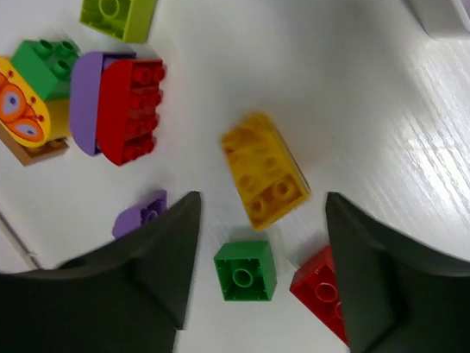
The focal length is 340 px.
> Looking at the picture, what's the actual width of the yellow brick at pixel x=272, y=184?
3.3 cm.
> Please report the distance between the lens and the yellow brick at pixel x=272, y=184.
17.5 cm.
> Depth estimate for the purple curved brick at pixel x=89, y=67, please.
19.0 cm.
